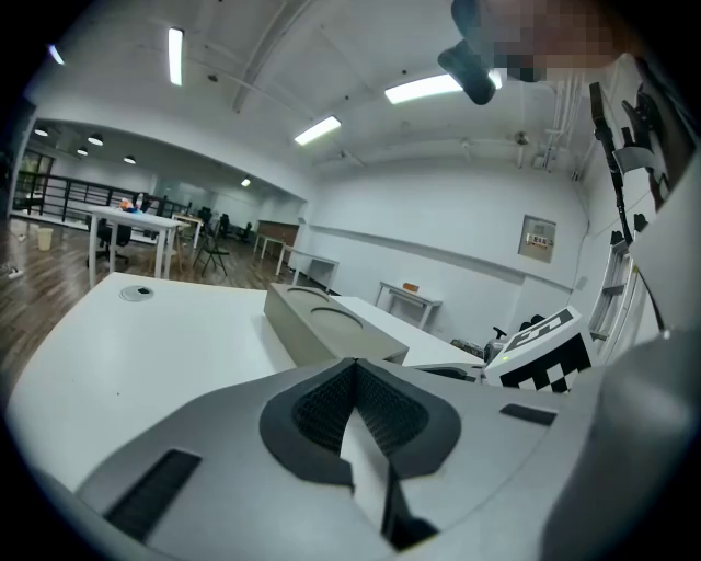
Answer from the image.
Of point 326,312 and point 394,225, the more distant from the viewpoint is point 394,225.
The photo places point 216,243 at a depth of 213 centimetres.
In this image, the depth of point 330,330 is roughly 19 centimetres.
